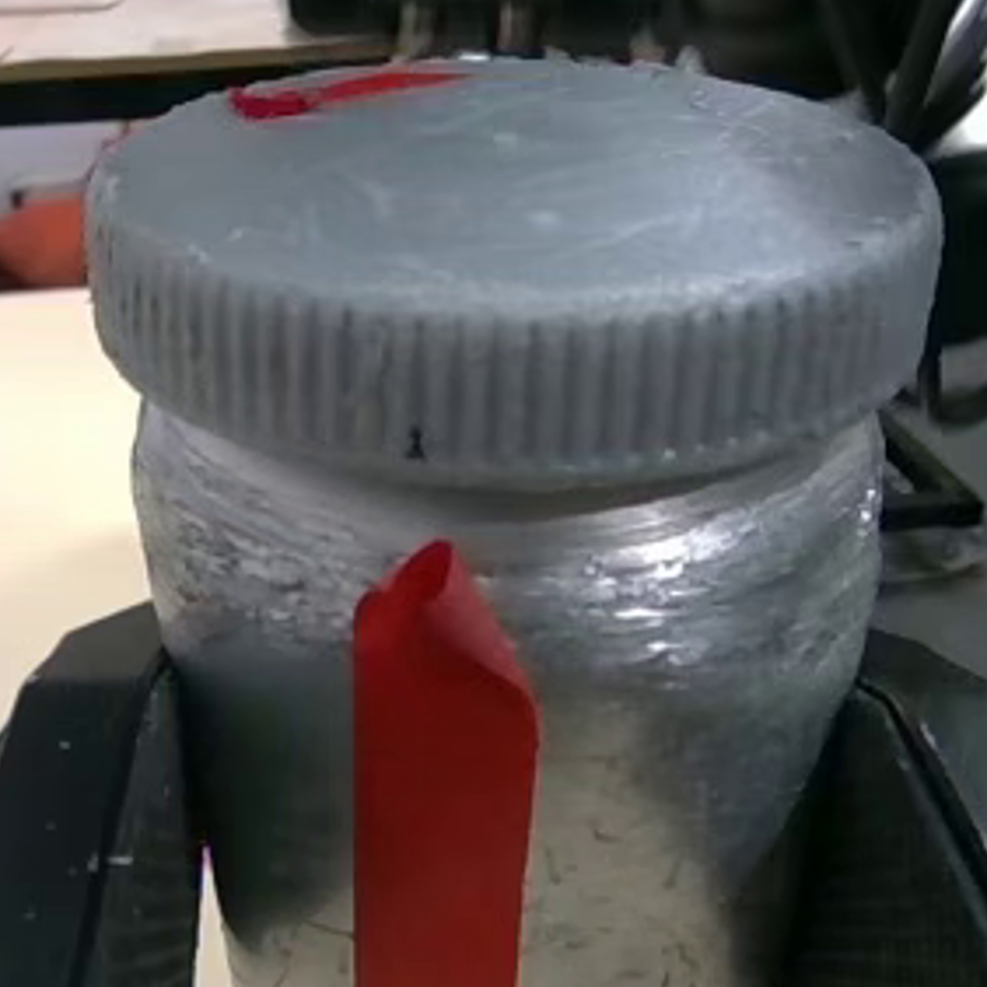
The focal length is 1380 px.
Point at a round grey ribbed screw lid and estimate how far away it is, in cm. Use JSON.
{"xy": [526, 271], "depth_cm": 6.4}
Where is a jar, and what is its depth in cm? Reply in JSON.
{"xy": [572, 323], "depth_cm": 6.1}
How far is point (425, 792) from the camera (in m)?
0.071
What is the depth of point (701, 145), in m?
0.080
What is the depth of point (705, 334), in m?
0.062
